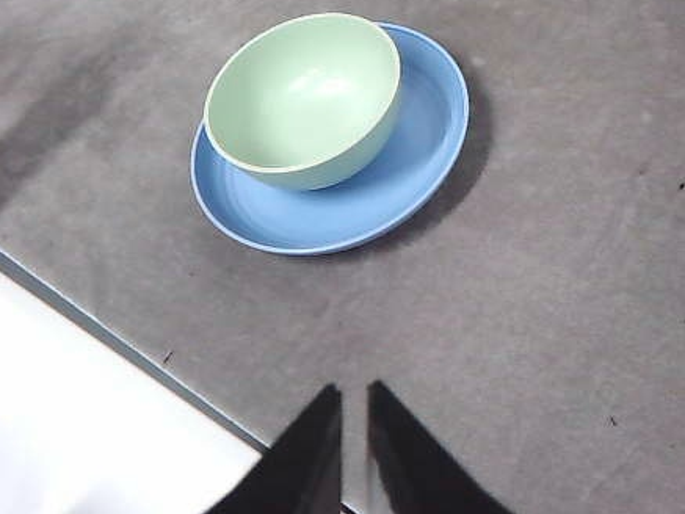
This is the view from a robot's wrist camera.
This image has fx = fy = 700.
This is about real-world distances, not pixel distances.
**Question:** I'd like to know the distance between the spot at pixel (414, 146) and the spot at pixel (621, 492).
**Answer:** About 245 mm apart.

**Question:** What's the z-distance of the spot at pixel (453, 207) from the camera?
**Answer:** It's 447 mm away.

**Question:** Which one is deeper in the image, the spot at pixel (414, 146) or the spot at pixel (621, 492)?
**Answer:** The spot at pixel (414, 146) is further.

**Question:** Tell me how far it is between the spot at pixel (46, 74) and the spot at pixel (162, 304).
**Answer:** They're about 297 mm apart.

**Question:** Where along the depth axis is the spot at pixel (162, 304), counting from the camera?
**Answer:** Looks like 479 mm.

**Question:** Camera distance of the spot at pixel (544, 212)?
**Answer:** About 426 mm.

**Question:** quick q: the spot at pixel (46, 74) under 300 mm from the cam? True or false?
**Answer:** False

